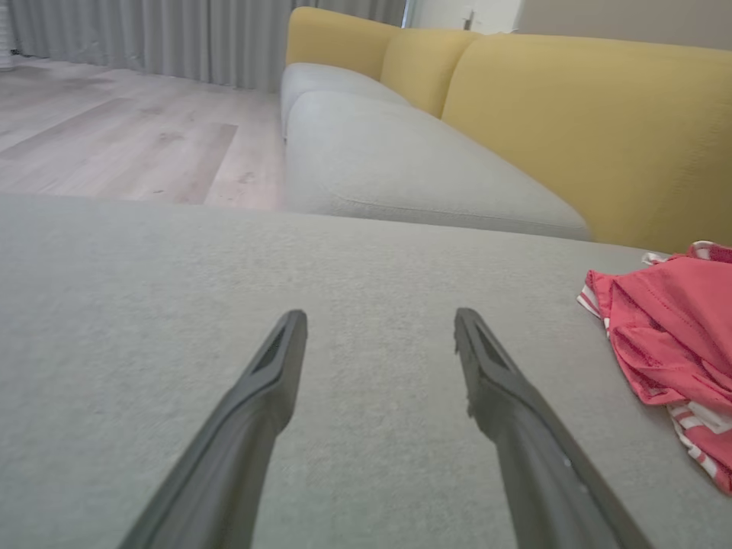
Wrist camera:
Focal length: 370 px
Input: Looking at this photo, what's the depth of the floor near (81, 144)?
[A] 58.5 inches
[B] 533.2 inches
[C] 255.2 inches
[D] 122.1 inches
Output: [A]
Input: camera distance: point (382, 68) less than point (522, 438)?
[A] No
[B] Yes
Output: [A]
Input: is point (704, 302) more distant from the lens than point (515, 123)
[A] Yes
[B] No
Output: [B]
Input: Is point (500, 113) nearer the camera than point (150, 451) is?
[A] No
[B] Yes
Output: [A]
